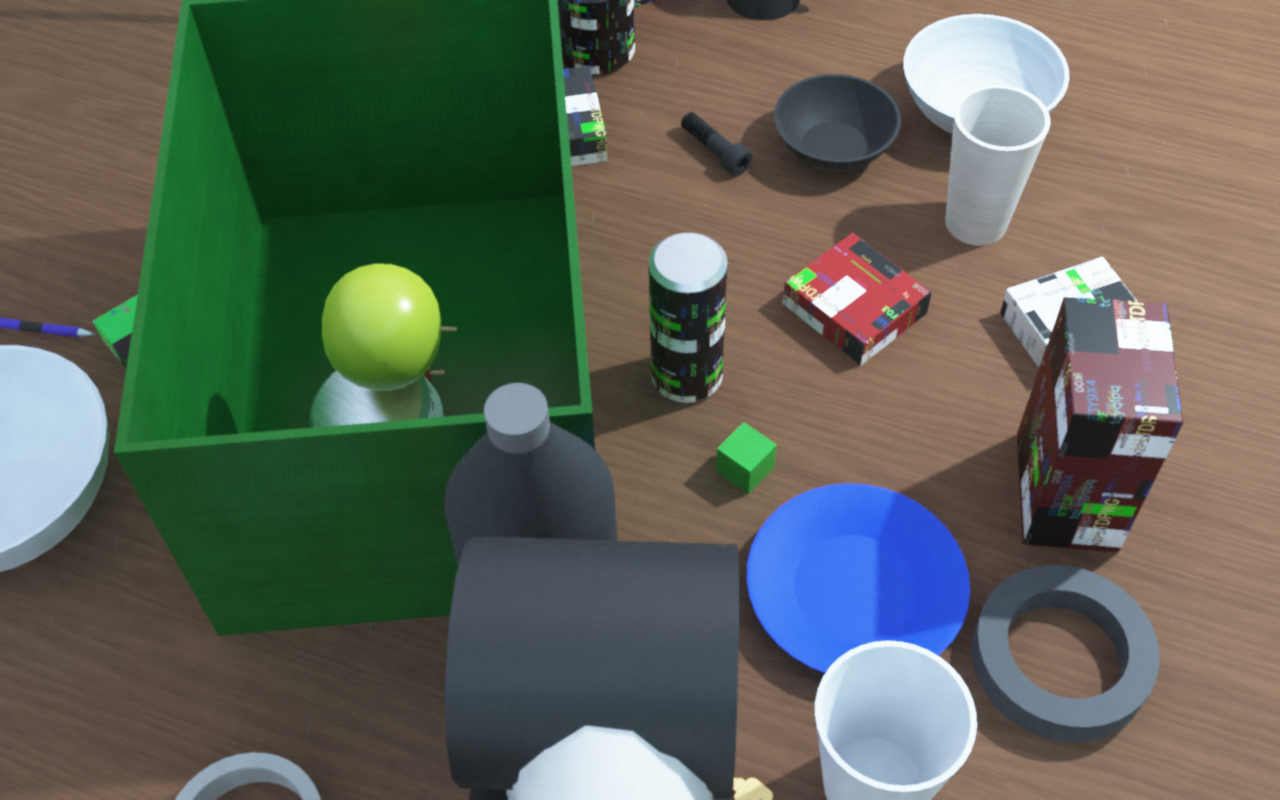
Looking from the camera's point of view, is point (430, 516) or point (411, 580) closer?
point (430, 516)

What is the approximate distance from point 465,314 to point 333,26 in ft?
0.765

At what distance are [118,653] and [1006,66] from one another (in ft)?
2.802

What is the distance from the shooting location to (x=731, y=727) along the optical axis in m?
0.574

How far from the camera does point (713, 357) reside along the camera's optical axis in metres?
1.028

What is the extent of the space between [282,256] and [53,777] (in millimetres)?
437

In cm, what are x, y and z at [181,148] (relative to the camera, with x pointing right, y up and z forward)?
(-30.1, 16.5, 95.0)

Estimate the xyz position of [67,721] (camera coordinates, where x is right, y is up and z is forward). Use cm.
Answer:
(-36.8, -20.7, 92.8)

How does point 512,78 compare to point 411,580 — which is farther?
point 512,78

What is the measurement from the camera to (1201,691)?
92.4 cm

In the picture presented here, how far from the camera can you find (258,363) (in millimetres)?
1091

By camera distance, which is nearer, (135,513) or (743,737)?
(743,737)

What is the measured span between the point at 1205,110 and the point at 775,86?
0.367m

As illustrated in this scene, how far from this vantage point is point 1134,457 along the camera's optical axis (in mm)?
892

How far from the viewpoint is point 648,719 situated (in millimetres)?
575

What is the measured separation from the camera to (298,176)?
1.142 meters

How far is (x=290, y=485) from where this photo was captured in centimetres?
82.4
